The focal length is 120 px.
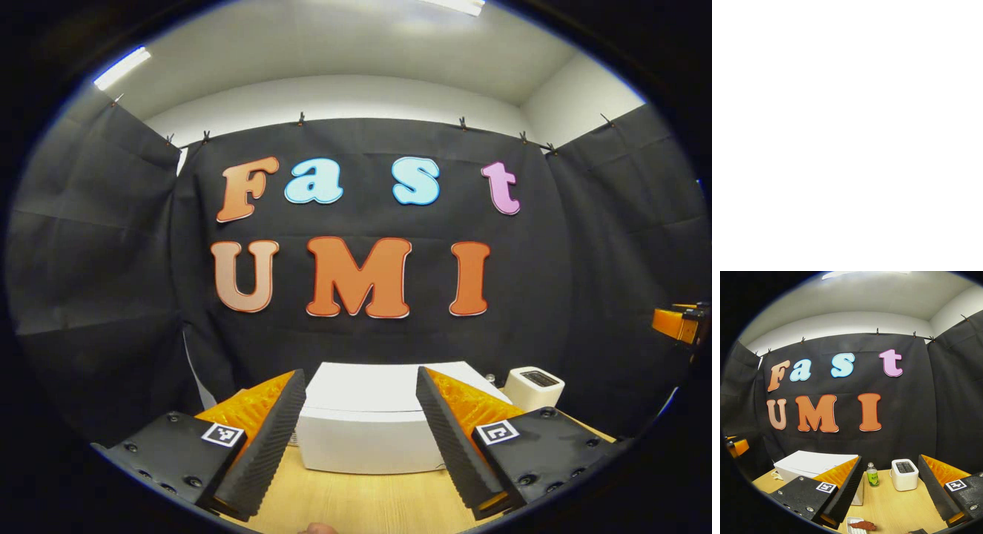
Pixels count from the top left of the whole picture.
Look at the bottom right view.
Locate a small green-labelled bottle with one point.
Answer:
(872, 475)

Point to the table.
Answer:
(892, 505)

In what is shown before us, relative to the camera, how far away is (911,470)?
1.397 ft

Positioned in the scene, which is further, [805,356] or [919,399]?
[805,356]

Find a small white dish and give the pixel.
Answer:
(854, 526)

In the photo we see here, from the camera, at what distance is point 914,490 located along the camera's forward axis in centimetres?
38.0

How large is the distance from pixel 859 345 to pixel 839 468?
101.3 cm

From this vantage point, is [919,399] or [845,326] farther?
[845,326]

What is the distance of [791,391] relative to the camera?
91.8 cm

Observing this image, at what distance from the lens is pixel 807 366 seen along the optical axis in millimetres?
937

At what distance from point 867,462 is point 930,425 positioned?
624 mm

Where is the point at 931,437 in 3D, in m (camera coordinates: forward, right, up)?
(0.747, 0.650, -0.339)

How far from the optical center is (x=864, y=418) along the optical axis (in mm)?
835

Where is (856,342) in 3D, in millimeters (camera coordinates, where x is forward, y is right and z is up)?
(905, 4, 599)

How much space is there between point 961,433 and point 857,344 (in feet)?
3.795

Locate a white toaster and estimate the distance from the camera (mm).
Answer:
(904, 475), 400 mm

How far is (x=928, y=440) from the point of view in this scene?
0.750m

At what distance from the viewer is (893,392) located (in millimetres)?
841

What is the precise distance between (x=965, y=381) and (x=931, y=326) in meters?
1.825

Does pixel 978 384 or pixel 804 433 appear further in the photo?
pixel 804 433

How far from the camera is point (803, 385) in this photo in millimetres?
909
